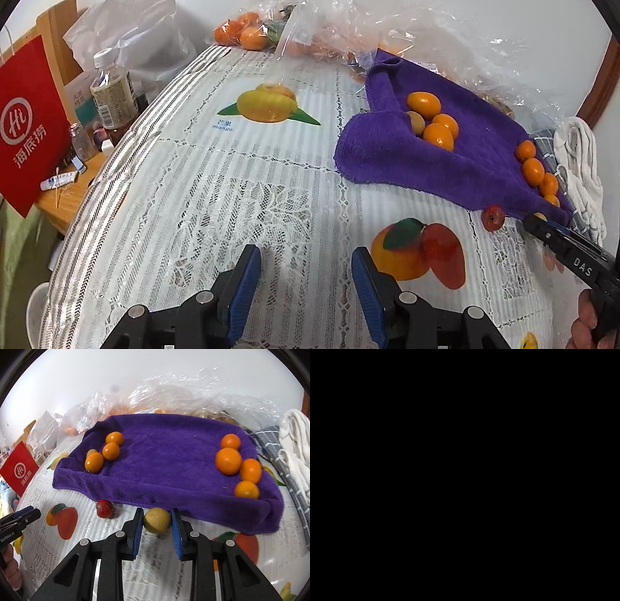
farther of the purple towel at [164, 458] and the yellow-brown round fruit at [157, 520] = The purple towel
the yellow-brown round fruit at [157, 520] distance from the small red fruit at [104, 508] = 65 mm
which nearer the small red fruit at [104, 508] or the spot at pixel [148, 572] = The spot at pixel [148, 572]
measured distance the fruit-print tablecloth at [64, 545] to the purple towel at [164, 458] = 207 mm
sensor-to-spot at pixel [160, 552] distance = 105 mm
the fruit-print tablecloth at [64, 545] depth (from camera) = 107 mm
